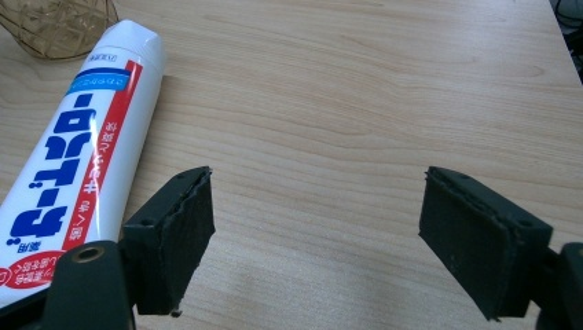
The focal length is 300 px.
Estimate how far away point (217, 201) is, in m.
0.148
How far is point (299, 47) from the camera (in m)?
0.222
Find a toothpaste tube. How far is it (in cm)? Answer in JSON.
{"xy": [61, 211], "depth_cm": 12.2}
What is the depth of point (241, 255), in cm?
13.2
